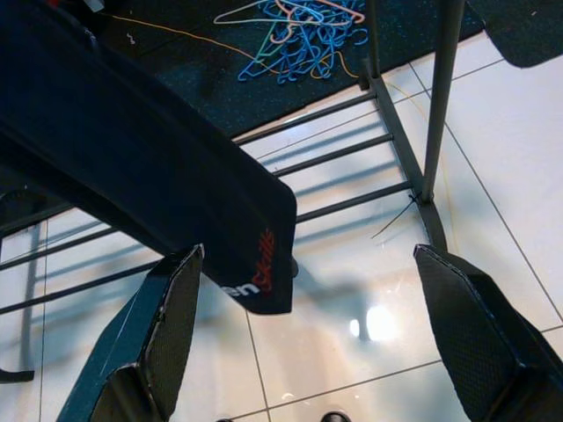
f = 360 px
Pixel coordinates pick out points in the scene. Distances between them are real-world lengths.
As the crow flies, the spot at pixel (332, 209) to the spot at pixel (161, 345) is 0.666 m.
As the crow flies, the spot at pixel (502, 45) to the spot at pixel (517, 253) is 0.466 m.
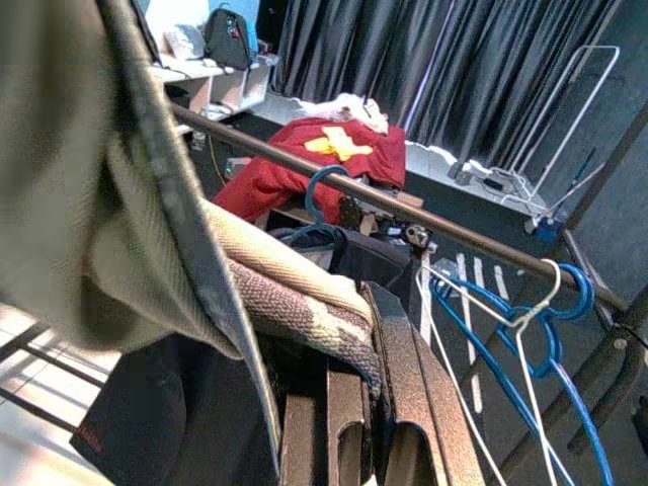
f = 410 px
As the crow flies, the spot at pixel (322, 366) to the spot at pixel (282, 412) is 0.010 m.
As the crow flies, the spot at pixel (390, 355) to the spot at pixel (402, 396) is 0.008 m.
